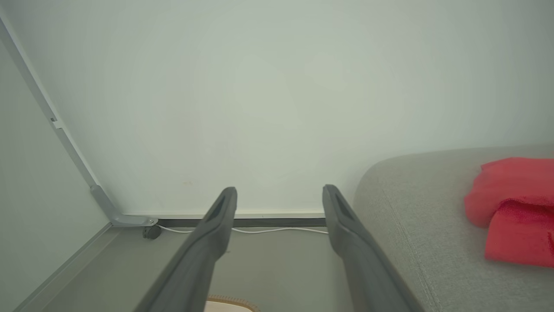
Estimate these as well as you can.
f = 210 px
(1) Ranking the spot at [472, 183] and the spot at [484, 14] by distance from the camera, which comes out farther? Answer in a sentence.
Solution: The spot at [484, 14] is the more distant one.
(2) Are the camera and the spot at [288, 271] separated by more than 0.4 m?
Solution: Yes.
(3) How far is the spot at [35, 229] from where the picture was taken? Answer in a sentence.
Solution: The spot at [35, 229] sits about 0.650 m away.
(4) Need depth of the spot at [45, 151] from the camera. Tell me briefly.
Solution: Around 0.688 m.
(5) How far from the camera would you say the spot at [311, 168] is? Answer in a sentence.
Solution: The spot at [311, 168] sits about 0.706 m away.
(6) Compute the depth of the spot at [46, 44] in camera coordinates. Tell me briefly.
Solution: Maybe 0.604 m.
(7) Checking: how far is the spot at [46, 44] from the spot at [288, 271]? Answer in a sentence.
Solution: I'd say 1.018 m.
